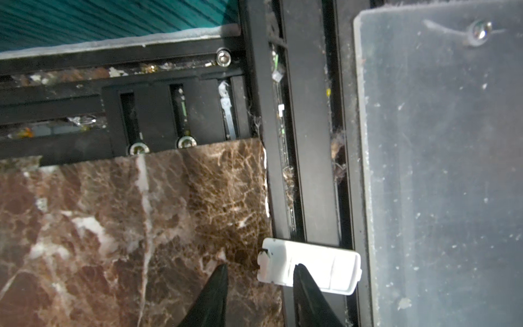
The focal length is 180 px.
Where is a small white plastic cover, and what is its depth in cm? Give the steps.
Position in the image: (333, 265)
Edge pixels: (257, 258), (360, 274)
Size in pixels = √((360 - 257)² + (274 - 258)²) = 104 px
True size ≈ 6.4 cm
Depth = focal length · true size / size in pixels = 180 · 6.4 / 104 = 11.1 cm
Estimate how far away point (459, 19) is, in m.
0.106
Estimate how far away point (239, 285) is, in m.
0.109
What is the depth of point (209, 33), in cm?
14.2
